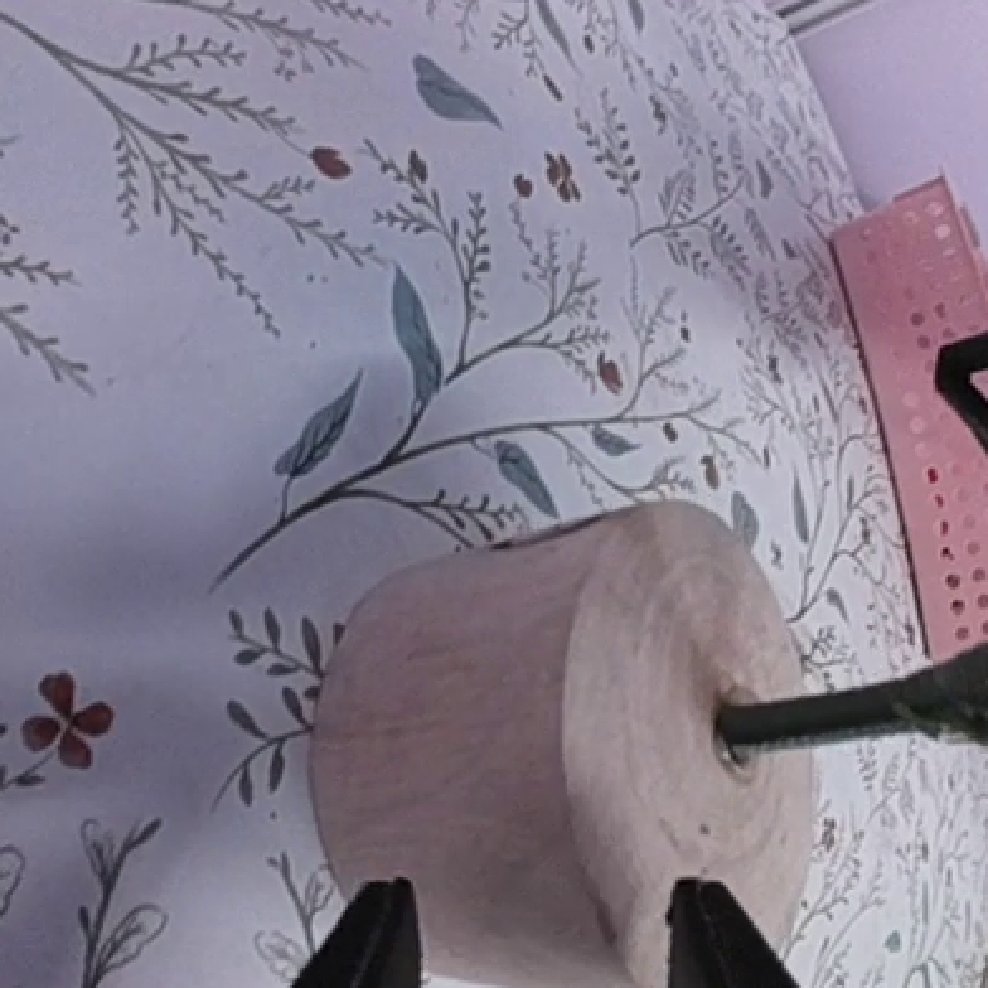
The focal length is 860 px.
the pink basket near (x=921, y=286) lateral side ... right
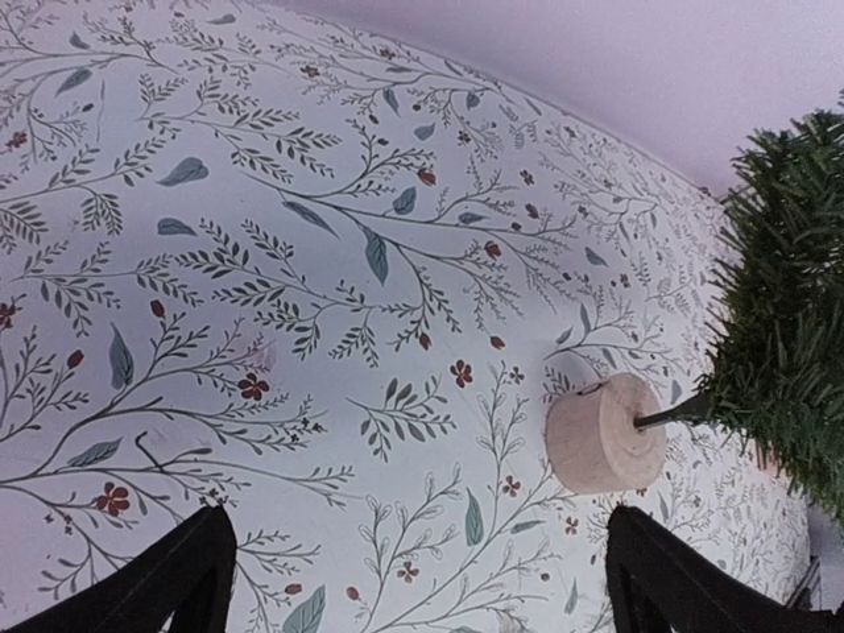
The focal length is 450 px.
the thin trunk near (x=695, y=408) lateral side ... right
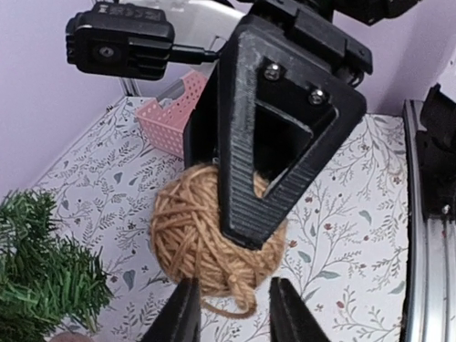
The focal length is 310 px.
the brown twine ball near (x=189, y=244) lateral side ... left
